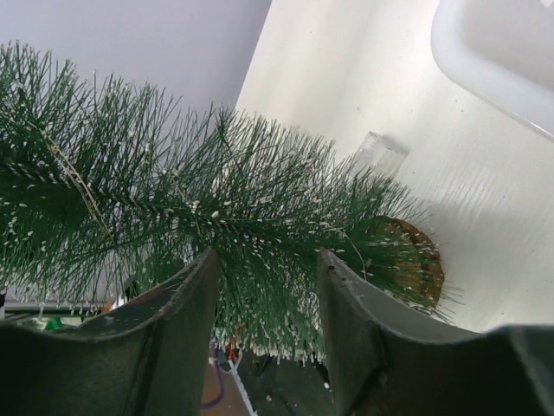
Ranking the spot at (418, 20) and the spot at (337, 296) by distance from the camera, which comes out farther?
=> The spot at (418, 20).
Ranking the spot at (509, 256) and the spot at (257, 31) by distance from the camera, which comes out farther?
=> The spot at (257, 31).
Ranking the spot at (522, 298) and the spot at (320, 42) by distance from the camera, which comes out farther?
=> The spot at (320, 42).
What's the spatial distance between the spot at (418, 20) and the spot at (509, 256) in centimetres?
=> 22.1cm.
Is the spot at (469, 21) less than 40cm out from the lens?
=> Yep.
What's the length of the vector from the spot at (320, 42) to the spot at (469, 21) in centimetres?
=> 29.0cm.
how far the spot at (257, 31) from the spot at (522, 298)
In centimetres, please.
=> 59.4cm.
